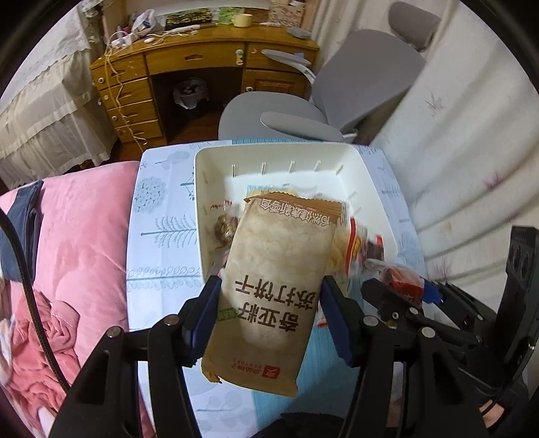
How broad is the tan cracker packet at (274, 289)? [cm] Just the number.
5.6
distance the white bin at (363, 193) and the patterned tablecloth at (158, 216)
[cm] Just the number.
40.8
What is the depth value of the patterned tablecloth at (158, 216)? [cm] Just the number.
36.1
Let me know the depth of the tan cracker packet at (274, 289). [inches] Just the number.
4.4
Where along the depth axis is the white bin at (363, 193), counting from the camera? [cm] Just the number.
38.3
